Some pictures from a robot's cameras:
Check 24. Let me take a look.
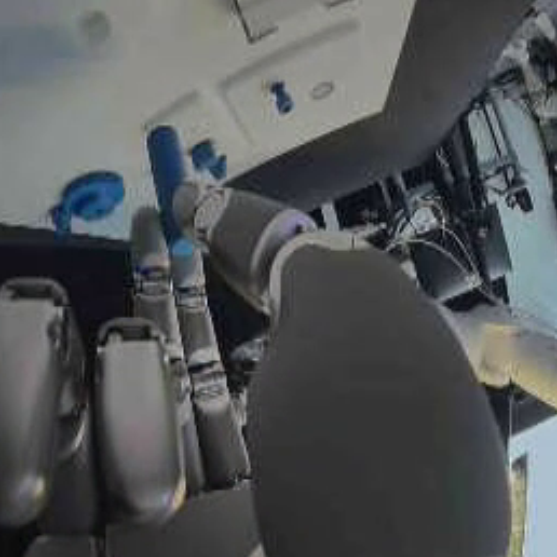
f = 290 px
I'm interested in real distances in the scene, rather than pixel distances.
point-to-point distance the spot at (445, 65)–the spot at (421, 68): 0.041 m.
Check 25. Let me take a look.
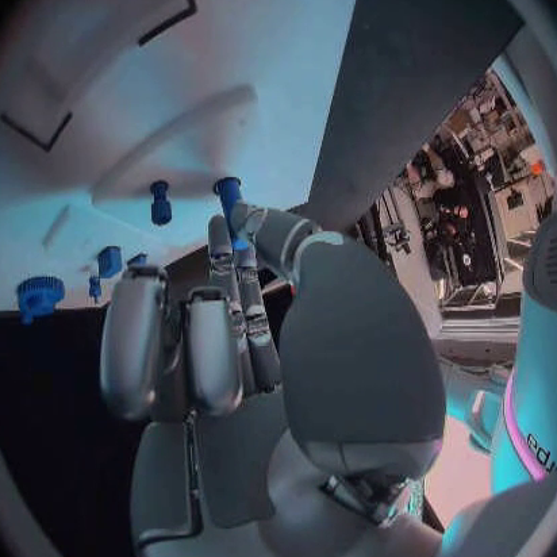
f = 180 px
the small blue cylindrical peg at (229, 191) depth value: 0.125 m.
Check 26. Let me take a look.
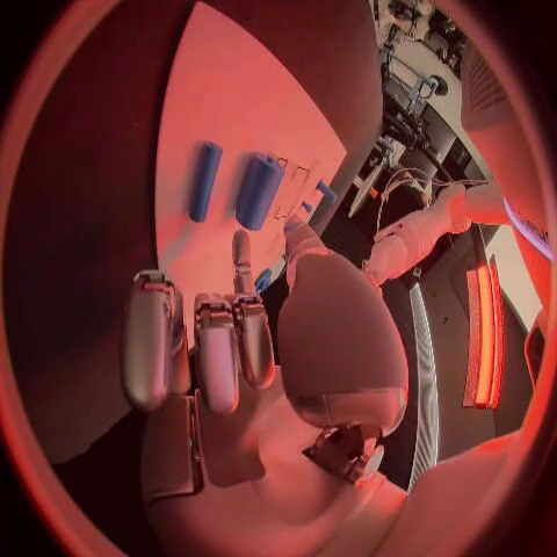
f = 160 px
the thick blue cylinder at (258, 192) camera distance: 0.139 m.
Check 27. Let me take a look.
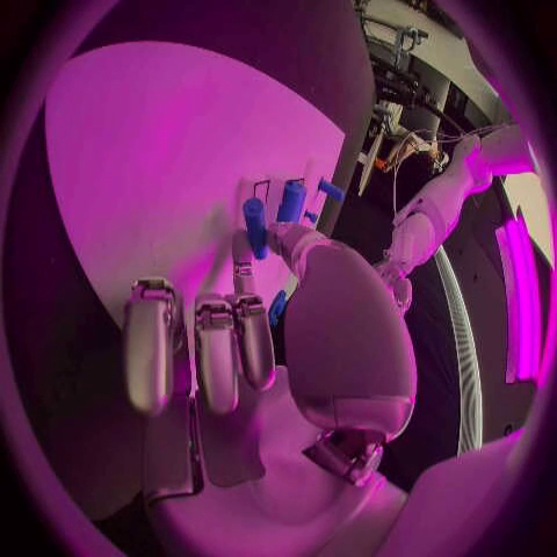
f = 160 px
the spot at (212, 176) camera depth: 0.089 m.
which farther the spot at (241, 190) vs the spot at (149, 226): The spot at (241, 190).
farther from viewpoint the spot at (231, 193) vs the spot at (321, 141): The spot at (321, 141).
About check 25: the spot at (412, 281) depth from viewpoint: 2.334 m.
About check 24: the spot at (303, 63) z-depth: 0.214 m.
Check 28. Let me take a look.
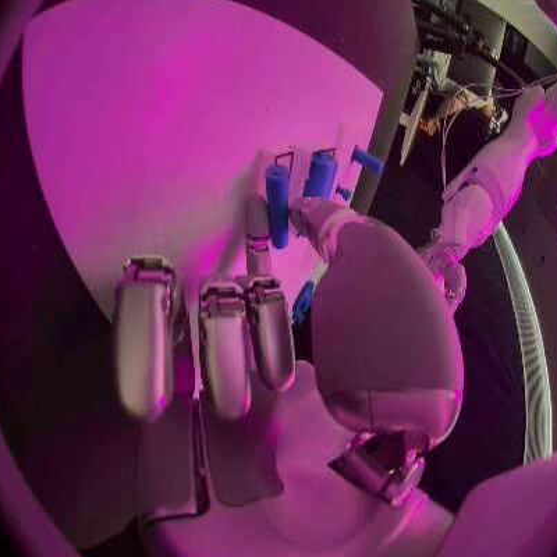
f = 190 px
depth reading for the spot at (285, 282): 0.261 m.
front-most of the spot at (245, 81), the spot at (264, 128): The spot at (245, 81).
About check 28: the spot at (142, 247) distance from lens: 0.080 m.
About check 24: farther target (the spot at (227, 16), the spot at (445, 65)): The spot at (445, 65).
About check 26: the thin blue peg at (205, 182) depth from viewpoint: 0.099 m.
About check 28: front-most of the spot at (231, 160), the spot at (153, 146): The spot at (153, 146).
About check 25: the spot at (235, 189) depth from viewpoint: 0.128 m.
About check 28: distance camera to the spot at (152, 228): 0.080 m.
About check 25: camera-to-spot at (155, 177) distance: 0.094 m.
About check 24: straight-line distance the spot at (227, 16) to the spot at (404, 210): 1.319 m.
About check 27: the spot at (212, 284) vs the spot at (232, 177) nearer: The spot at (232, 177).
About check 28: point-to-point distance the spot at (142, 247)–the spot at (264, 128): 0.089 m.
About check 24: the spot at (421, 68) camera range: 0.280 m.
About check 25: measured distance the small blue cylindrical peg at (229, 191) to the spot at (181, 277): 0.248 m.
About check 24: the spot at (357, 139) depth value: 0.415 m.
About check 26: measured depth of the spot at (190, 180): 0.102 m.
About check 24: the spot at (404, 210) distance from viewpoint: 1.308 m.
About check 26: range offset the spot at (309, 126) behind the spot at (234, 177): 0.030 m.
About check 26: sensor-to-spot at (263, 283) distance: 0.386 m.
